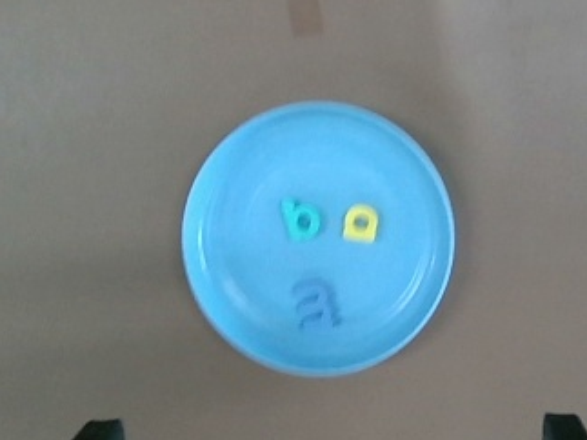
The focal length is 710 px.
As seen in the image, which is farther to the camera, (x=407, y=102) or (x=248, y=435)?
(x=248, y=435)

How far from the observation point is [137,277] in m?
0.56

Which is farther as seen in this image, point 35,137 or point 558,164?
point 35,137

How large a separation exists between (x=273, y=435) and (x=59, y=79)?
318 millimetres

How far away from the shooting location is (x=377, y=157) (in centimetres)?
51.7

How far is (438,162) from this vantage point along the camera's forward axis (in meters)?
0.52

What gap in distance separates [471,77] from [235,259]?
0.730 feet

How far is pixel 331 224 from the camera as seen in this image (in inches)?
20.89

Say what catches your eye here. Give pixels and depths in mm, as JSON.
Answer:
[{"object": "blue plate", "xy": [229, 268], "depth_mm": 542}]

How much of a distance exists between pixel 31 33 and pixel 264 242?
0.776 feet

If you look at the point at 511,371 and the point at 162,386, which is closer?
the point at 511,371

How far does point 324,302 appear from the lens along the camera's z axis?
21.12 inches

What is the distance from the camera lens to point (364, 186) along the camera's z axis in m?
0.52

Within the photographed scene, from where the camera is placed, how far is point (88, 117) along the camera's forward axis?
1.809 ft

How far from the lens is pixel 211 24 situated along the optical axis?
52.8cm

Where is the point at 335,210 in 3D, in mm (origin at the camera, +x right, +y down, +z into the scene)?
(32, -8, 529)

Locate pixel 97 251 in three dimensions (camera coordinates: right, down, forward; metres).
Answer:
(-0.148, 0.023, 0.565)

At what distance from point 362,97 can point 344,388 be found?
222mm
